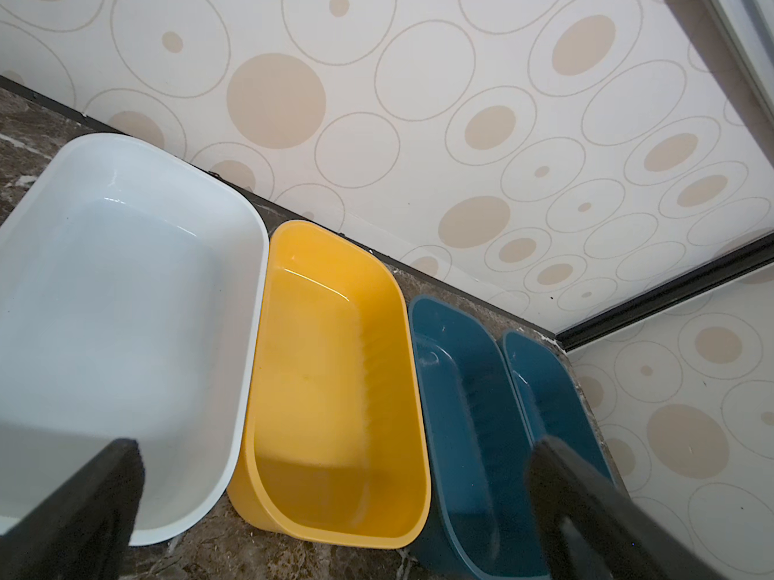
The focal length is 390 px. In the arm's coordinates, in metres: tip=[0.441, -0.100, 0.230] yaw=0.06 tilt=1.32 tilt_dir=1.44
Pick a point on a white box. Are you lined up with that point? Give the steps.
White box: at (69, 313)
Spot straight below the gripper: (102, 571)
Gap right in the picture: about -0.075 m
Gap up in the picture: about 0.131 m
Picture right, in the arm's axes = (cos(yaw), sin(yaw)) = (cos(0.06), sin(0.06)) = (0.998, 0.060)
Picture up, in the arm's axes = (-sin(yaw), cos(yaw)) = (-0.060, 0.998)
Move = gap right * picture right + gap up * picture up = -0.075 * (0.998, 0.060) + 0.131 * (-0.060, 0.998) = (-0.083, 0.126) m
Goal = tip + move = (0.441, -0.100) + (-0.083, 0.126) = (0.358, 0.026) m
Distance to move = sqrt((-0.083)^2 + 0.126^2) = 0.151 m
Lined up (within 0.02 m)? 0.151 >= 0.02, so no
